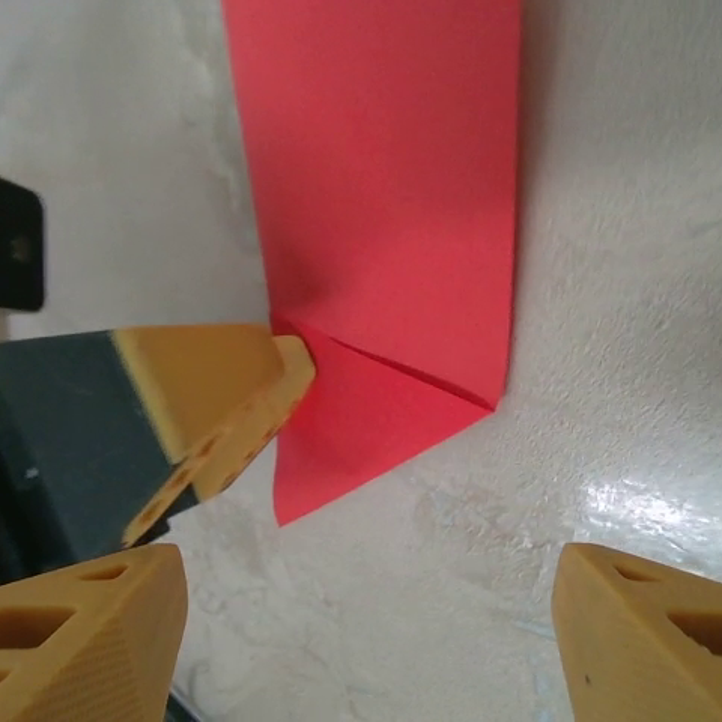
The end effector points straight at the paper @ 378,104 after shifting 1 millimeter to the right and 63 millimeters up.
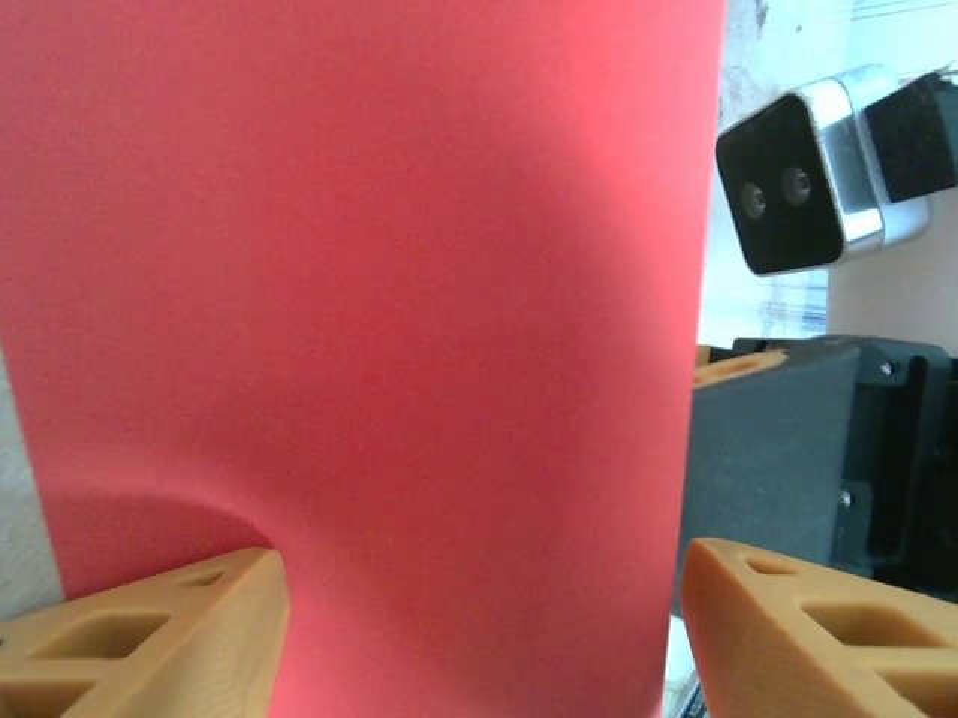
The end effector points straight at the red sheet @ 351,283 after shifting 19 millimeters to the left and 44 millimeters up.
